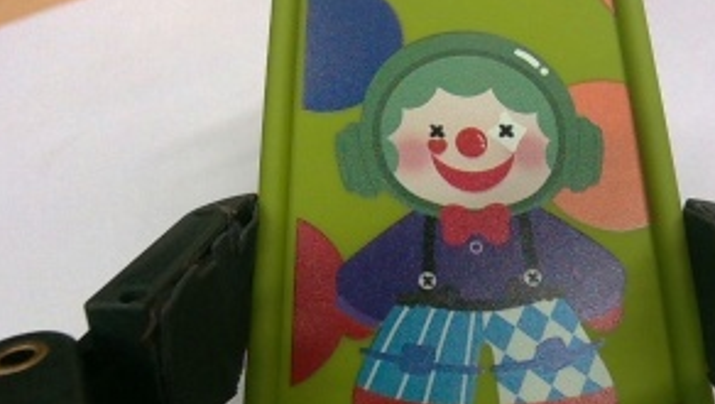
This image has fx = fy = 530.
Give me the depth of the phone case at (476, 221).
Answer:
approximately 0.084 meters
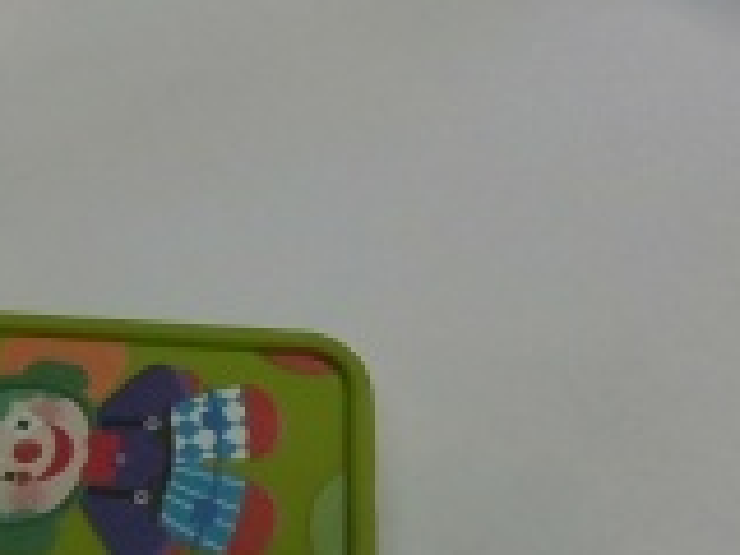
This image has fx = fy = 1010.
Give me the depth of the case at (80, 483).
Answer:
approximately 0.200 meters
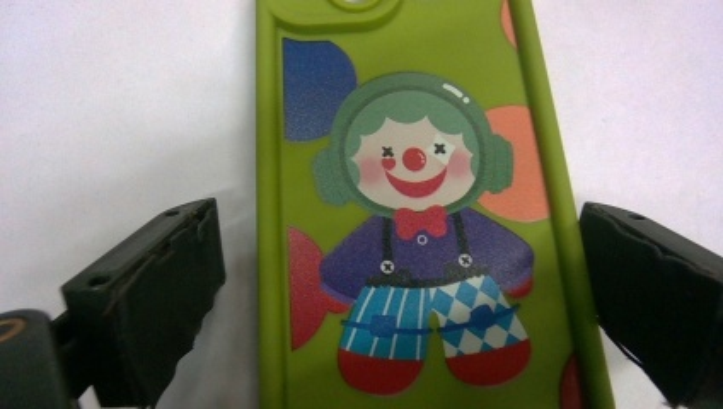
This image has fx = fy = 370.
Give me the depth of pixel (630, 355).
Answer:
approximately 0.071 meters
